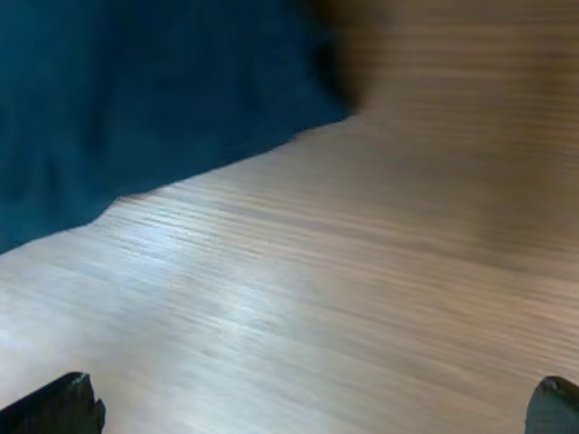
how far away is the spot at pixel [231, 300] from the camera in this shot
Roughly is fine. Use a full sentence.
Looking through the camera, the spot at pixel [231, 300] is about 7 inches away.
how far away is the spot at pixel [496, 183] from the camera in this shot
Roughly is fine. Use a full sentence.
Looking through the camera, the spot at pixel [496, 183] is about 5 inches away.
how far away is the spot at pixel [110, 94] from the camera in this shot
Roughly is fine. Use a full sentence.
Looking through the camera, the spot at pixel [110, 94] is about 7 inches away.
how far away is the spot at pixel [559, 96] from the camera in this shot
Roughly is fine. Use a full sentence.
Looking through the camera, the spot at pixel [559, 96] is about 4 inches away.
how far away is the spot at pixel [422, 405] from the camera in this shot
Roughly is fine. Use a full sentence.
Looking through the camera, the spot at pixel [422, 405] is about 6 inches away.
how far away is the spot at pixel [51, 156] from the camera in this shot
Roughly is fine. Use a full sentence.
Looking through the camera, the spot at pixel [51, 156] is about 8 inches away.
